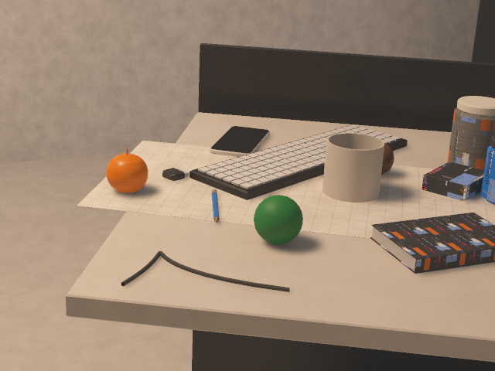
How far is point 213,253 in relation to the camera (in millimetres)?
1132

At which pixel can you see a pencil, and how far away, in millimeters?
[215,205], 1267 millimeters

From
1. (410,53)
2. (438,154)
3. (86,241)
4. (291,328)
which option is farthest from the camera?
(410,53)

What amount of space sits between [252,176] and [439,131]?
523 mm

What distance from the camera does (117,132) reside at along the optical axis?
3.934 m

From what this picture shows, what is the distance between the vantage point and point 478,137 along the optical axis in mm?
1451

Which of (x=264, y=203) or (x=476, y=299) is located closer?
(x=476, y=299)

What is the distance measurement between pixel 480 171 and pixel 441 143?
0.238 metres

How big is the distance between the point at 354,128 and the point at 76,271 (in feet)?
4.703

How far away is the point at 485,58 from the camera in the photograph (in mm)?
4158

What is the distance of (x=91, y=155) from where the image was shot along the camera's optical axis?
3.906 metres

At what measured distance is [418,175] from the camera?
1460mm

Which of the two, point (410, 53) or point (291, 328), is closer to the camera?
point (291, 328)

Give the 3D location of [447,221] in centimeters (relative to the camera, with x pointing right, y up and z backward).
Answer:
(28.3, -5.1, -121.8)

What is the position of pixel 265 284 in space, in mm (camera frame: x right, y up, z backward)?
(22, -121, -1041)

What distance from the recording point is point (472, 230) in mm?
1190

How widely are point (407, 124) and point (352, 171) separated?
52.6cm

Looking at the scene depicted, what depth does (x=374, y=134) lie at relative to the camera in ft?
5.323

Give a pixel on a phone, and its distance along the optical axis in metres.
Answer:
(240, 141), 1.568 metres
